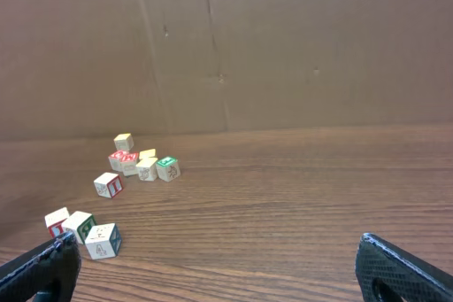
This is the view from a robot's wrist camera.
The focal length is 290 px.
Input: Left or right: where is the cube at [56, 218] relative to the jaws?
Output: left
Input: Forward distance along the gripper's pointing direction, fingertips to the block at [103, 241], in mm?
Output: 190 millimetres
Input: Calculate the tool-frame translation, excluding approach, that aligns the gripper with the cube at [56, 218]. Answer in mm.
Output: left 224 millimetres, down 188 millimetres
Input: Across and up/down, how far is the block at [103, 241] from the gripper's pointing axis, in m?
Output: left 0.136 metres, down 0.178 metres
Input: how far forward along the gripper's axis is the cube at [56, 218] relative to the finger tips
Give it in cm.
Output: 24.4 centimetres
